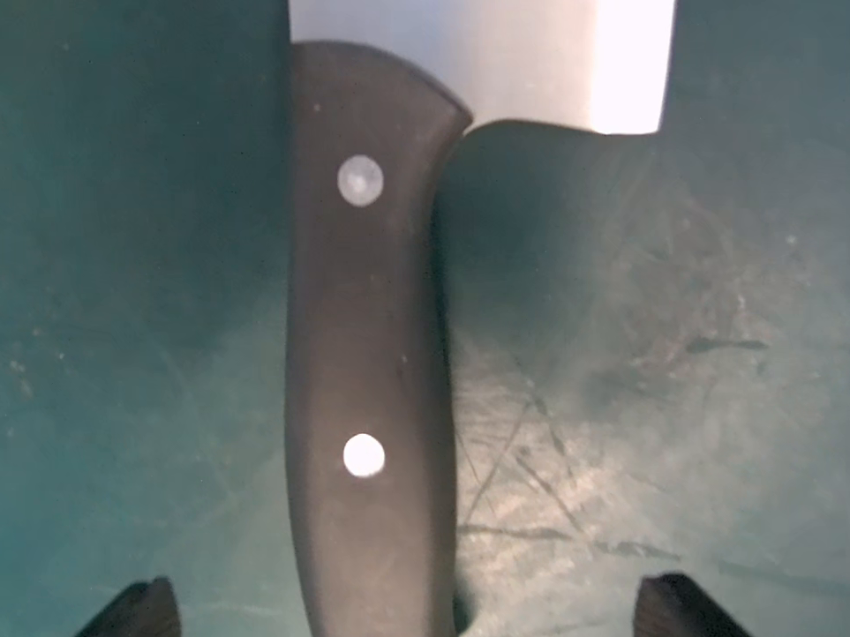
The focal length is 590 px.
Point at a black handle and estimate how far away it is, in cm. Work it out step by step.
Pixel: (379, 124)
Endpoints: (286, 397), (450, 396)
Span in the image = sqrt((450 - 286)^2 + (397 - 396)^2) = 164 px
Actual span: about 3.1 cm
Distance from the camera = focal length * actual span / span in the image = 590 * 3.1 / 164 = 11.2 cm
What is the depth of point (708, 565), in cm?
12.6
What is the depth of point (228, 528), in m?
0.140
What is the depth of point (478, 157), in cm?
11.3
